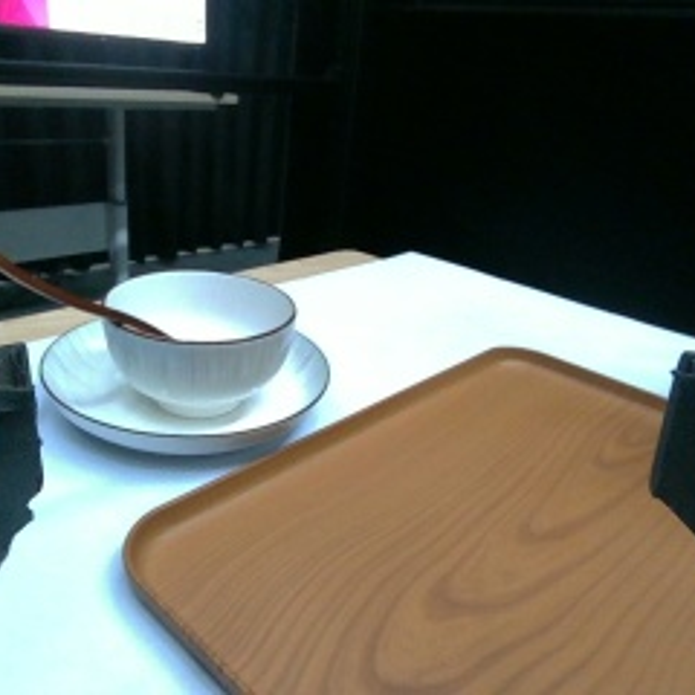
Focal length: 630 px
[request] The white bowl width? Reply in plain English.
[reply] About 3.9 in.
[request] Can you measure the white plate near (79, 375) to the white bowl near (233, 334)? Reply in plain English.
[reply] Roughly 4.0 in in a straight line.
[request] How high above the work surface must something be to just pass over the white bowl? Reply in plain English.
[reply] Its top is 2.8 in up.
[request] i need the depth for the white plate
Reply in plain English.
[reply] Somewhere near 15.9 in.
